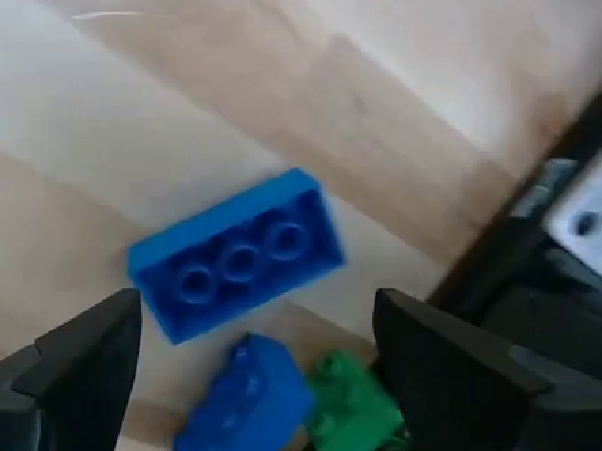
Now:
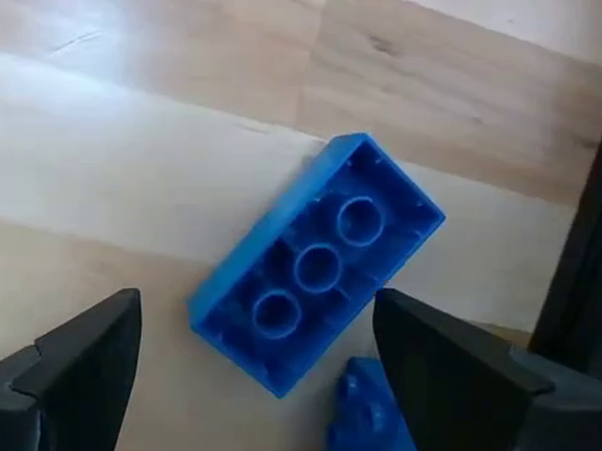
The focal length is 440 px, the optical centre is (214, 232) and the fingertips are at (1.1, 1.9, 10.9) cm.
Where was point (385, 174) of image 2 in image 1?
[319, 215]
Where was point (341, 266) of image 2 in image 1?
[259, 269]
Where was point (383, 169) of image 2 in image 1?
[320, 211]
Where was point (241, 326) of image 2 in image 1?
[164, 285]
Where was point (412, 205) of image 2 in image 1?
[329, 246]
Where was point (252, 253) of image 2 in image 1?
[195, 239]
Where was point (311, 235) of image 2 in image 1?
[247, 238]
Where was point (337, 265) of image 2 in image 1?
[256, 267]
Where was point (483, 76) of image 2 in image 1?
[421, 150]
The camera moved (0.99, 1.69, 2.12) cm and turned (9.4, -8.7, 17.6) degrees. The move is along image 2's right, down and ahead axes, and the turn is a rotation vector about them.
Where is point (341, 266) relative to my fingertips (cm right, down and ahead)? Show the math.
In image 1: (259, 269)
Lens distortion: small
Corrected for the turn = (259, 269) rotated by (-9.4, 8.7, -17.6) degrees = (350, 318)
Parallax in y = 318 - 266 = 52 px
Pixels from centre = 318 - 232 = 86 px
Depth = (focal length × move down - pixels from centre × move ahead) / parallax = (440 × 1.69 - 86 × 2.12) / 52 = (743.6 - 182.32) / 52 = 561.28 / 52 = 10.8 cm
Right of the camera = (x - centre x) × depth / focal length = (341 - 214) × 10.8 / 440 = 3.1 cm
Down from the camera = (y - centre y) × depth / focal length = (266 - 232) × 10.8 / 440 = 0.8 cm
From the fingertips = (right, down, depth) - fingertips = (3.1, 0.8, 10.8) - (1.1, 1.9, 10.9) = (2.0, -1.1, -0.1) cm
Is that point where the fingertips would close? maybe
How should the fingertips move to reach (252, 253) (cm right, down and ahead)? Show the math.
In image 1: (195, 239)
Lens distortion: small
Corrected for the turn = (195, 239) rotated by (-9.4, 8.7, -17.6) degrees = (276, 306)
Parallax in y = 306 - 253 = 53 px
Pixels from centre = 306 - 232 = 74 px
Depth = (focal length × move down - pixels from centre × move ahead) / parallax = (440 × 1.69 - 74 × 2.12) / 53 = (743.6 - 156.88) / 53 = 586.72 / 53 = 11.1 cm
Right of the camera = (x - centre x) × depth / focal length = (252 - 214) × 11.1 / 440 = 1.0 cm
Down from the camera = (y - centre y) × depth / focal length = (253 - 232) × 11.1 / 440 = 0.5 cm
From the fingertips = (right, down, depth) - fingertips = (1.0, 0.5, 11.1) - (1.1, 1.9, 10.9) = (-0.1, -1.4, 0.2) cm
Is that point where the fingertips would close? maybe
